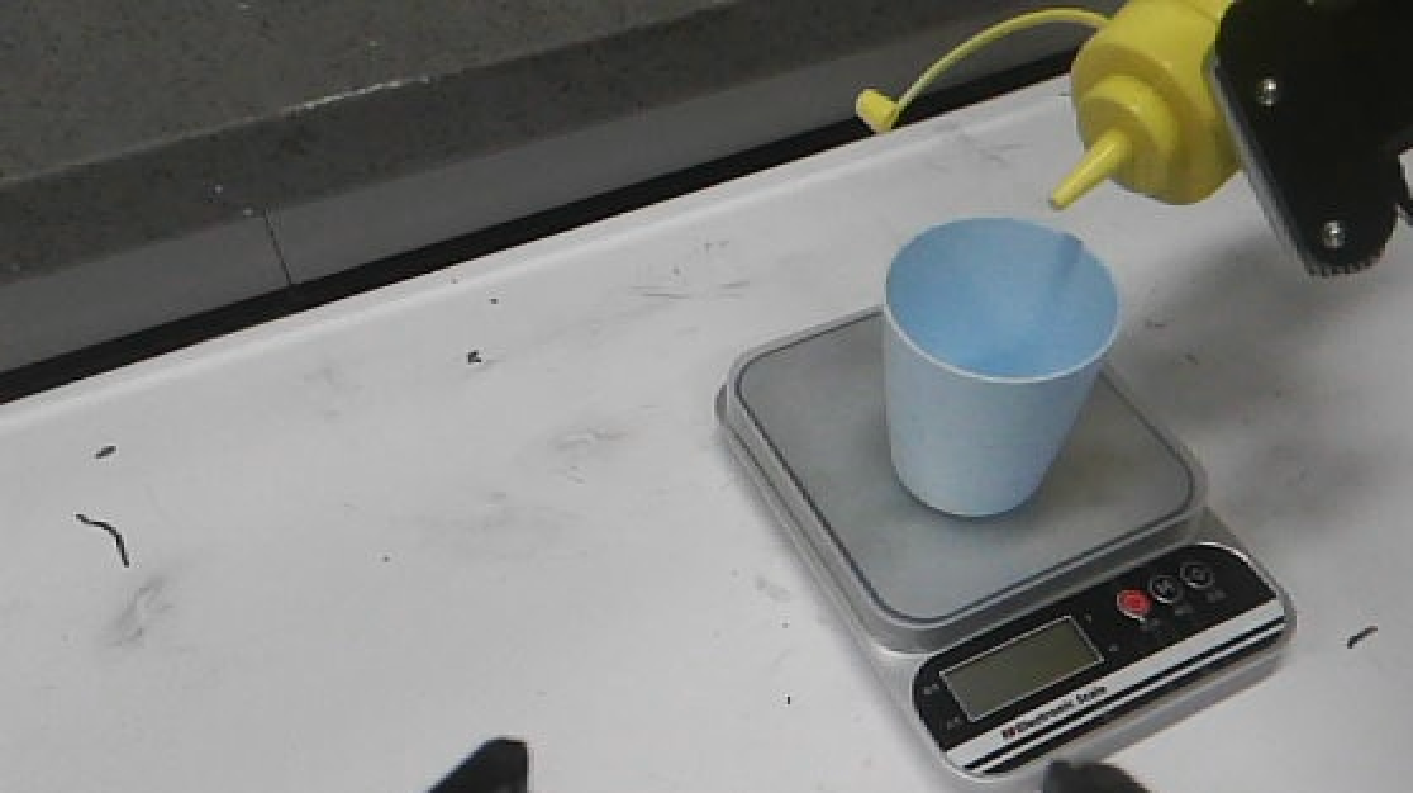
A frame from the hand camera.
[request] Say whether the pale blue cup appears up or down from the scale at (1072, 621) in the image.
[reply] up
[request] Is the pale blue cup narrow enough for the fingers, given they open to 4.5 cm? Write 1 for yes and 0 for no.
[reply] 0
[request] Does the pale blue cup have to shift right or left so it's in the horizontal middle of the photo?
[reply] left
